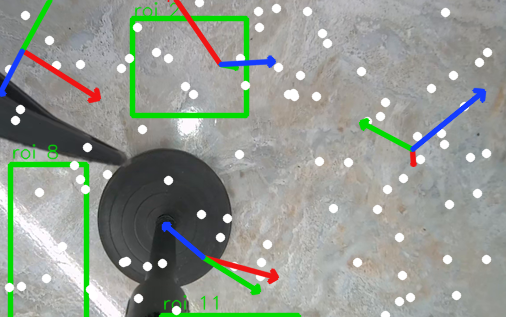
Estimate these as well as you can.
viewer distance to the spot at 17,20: 21cm
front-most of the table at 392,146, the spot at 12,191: the spot at 12,191
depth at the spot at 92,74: 23cm
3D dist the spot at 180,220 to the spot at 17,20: 19cm
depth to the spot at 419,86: 30cm
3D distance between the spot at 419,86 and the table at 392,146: 5cm
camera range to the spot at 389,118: 30cm
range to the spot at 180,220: 24cm
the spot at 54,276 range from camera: 23cm
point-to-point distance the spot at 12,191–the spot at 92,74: 11cm
